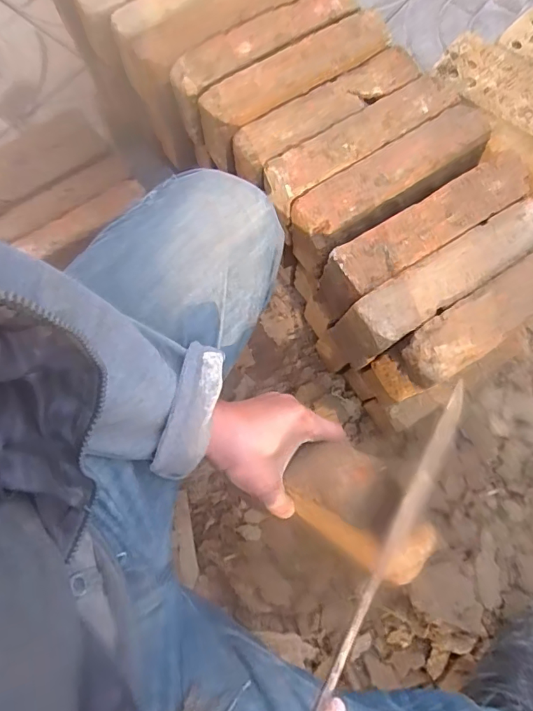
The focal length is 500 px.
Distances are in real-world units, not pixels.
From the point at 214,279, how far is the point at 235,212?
0.212 feet

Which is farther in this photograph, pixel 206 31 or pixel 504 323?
pixel 206 31

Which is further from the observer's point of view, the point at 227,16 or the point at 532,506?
the point at 532,506

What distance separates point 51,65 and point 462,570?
1.165 meters

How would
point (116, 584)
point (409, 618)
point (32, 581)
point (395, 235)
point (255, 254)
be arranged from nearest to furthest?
point (32, 581), point (116, 584), point (255, 254), point (395, 235), point (409, 618)

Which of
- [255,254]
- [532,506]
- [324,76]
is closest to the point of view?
[255,254]

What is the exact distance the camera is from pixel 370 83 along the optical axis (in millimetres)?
538

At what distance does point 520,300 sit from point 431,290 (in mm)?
83

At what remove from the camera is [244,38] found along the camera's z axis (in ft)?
1.769

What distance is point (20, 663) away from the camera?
222mm

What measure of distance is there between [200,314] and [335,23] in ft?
1.297

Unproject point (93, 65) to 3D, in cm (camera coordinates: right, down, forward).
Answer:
(-25.8, -43.3, 69.4)

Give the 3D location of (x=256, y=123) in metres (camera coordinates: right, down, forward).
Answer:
(-0.011, -0.258, 0.524)

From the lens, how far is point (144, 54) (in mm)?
540

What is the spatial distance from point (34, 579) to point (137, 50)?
0.546 metres

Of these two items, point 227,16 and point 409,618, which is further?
point 409,618

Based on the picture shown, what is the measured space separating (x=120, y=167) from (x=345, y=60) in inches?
15.38

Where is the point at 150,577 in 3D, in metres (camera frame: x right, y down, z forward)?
(-0.083, 0.155, 0.375)

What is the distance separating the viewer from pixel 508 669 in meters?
0.549

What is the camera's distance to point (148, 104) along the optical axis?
655mm

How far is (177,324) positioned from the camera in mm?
415

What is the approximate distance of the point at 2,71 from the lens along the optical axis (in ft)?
3.176

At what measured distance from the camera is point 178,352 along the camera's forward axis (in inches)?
15.48
